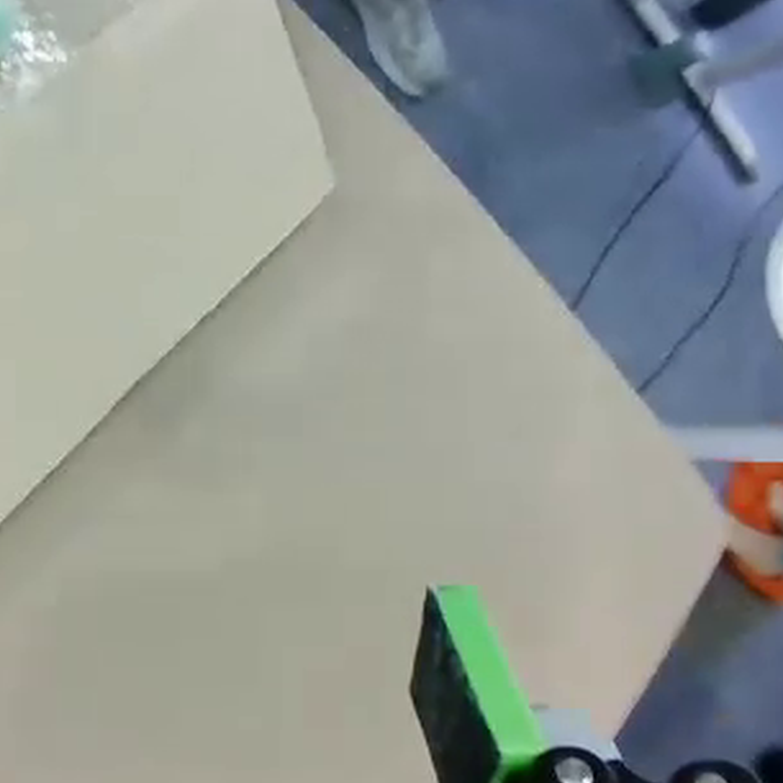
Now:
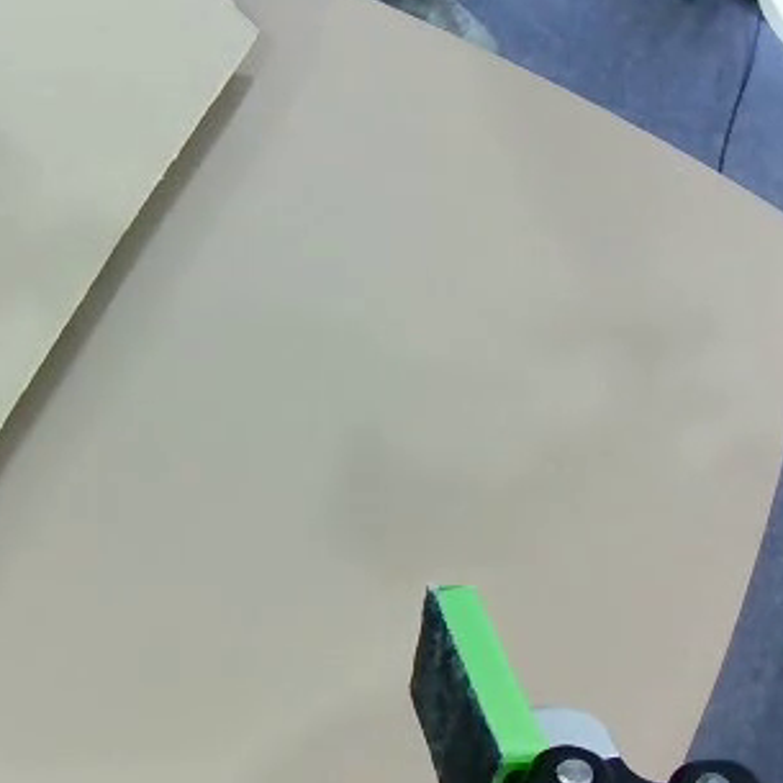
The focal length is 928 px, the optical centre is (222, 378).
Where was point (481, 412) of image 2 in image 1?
[404, 623]
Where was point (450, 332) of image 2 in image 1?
[403, 543]
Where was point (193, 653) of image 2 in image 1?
out of view
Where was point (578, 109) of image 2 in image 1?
[585, 341]
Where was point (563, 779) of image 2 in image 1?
on the gripper
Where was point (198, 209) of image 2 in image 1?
[212, 353]
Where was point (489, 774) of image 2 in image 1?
on the gripper
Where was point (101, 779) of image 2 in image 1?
out of view
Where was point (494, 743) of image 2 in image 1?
on the gripper
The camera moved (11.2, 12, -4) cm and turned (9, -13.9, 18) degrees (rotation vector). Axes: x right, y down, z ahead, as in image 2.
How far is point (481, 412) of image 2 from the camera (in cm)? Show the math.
Same point in image 1: (404, 623)
Lens distortion: too large to triangulate
Estimated depth ≈ 42.4 cm
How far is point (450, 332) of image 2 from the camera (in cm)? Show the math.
Same point in image 1: (403, 543)
Lens distortion: small
With the camera's turn undone = (403, 543) rotated by (-9, 13.9, -18) degrees = (737, 608)
Shift in x = 737 − 450 = 287 px
Pixels from centre = 737 − 222 = 515 px
Depth = (focal length × move right − pixels from centre × move ahead) ÷ shift = (928 × 11.2 − 515 × (-4)) ÷ 287 = (10393.6 − (-2060)) ÷ 287 = 12453.6 ÷ 287 = 43.4 cm
